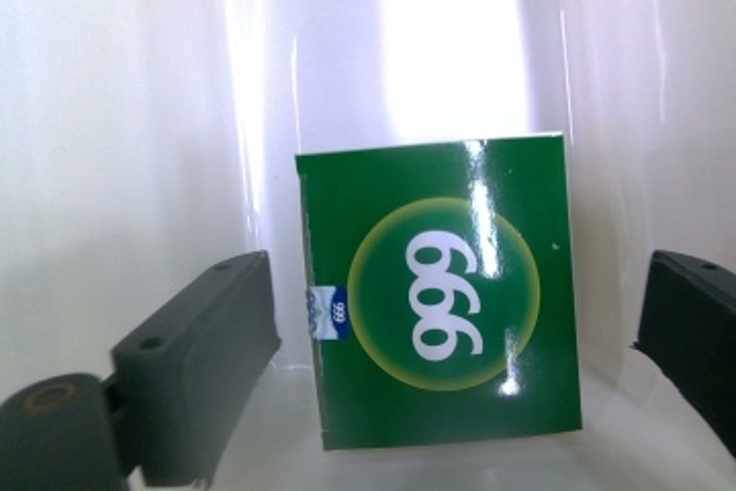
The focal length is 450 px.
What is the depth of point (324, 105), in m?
0.203
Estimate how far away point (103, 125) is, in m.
0.205
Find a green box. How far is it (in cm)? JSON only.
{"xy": [442, 301], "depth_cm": 12.5}
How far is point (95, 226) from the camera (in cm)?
20.8
